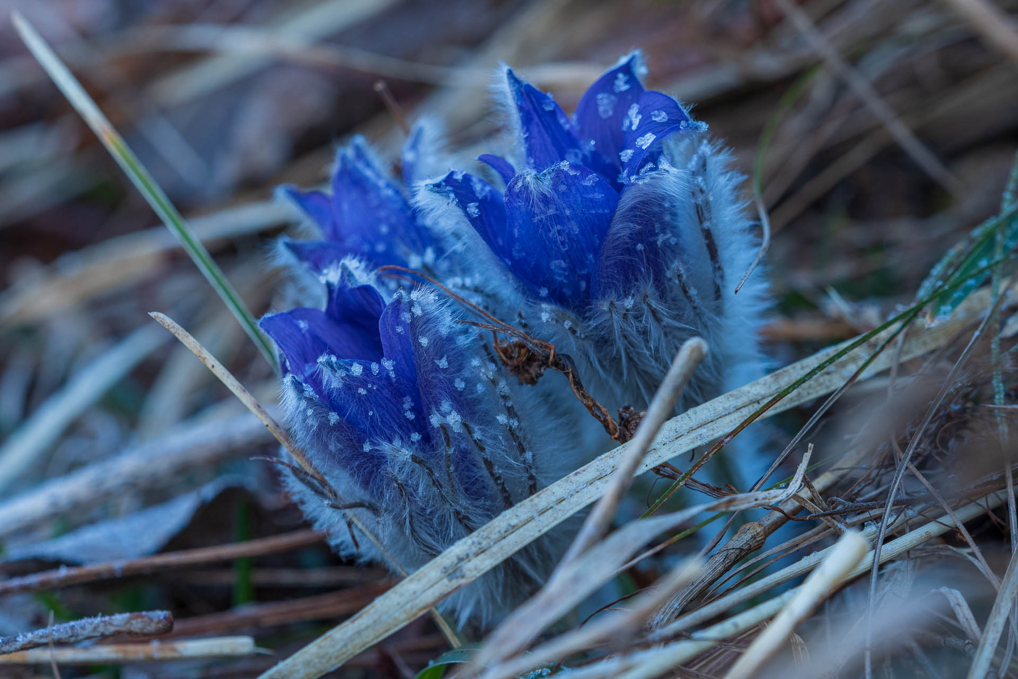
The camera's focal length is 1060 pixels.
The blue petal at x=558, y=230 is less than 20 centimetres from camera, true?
yep
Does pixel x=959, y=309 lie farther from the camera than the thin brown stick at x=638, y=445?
yep
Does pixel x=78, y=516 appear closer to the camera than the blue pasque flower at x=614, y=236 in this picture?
nope
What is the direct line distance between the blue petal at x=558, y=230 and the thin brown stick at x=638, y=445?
~30 millimetres
